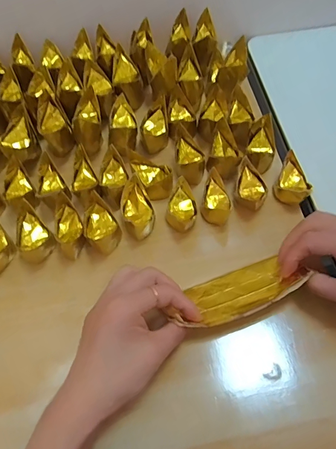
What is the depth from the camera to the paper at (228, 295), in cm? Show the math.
Edges: (171, 320), (303, 269)
Real size across the line of sight ≈ 12.6 cm
Size in the image = sqrt((303 - 171)^2 + (320 - 269)^2) = 142 px
Focal length ≈ 360 px
Depth = focal length * real size / size in the image = 360 * 12.6 / 142 = 31.9 cm
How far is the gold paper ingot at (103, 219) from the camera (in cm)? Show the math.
Edges: (90, 193), (118, 243)
Real size across the line of sight ≈ 5.8 cm
Size in the image = sqrt((118 - 90)^2 + (243 - 193)^2) = 57 px
Depth = focal length * real size / size in the image = 360 * 5.8 / 57 = 36.6 cm
